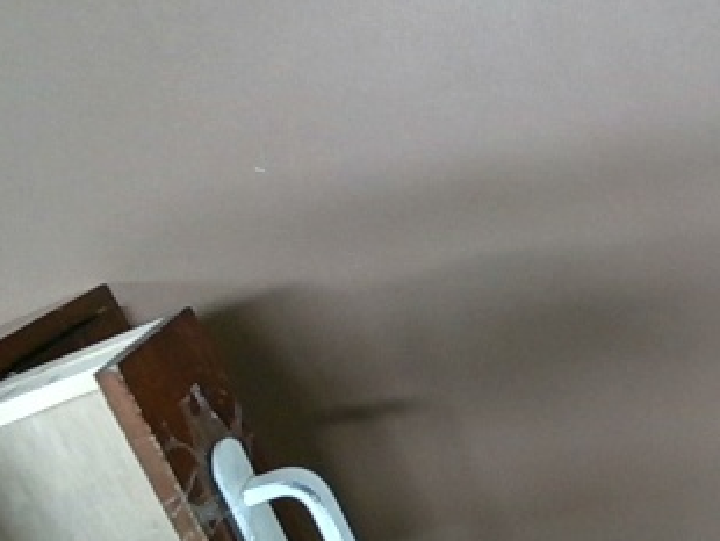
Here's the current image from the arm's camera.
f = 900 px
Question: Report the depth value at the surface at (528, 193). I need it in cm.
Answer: 48.7

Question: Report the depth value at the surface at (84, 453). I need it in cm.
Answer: 43.3

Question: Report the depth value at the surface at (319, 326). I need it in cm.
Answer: 53.1

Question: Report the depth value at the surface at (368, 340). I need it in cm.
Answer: 52.9

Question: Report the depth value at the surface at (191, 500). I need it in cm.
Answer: 36.1

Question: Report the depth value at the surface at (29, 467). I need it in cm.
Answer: 43.8

